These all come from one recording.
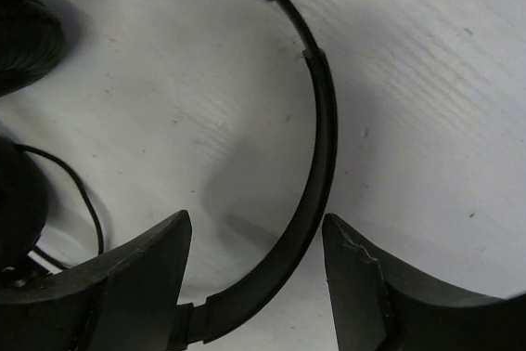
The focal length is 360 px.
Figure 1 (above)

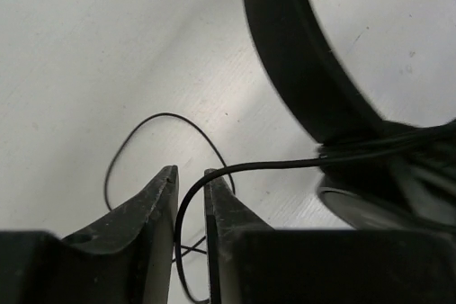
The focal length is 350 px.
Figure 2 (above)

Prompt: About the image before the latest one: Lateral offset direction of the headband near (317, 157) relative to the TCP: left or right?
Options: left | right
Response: right

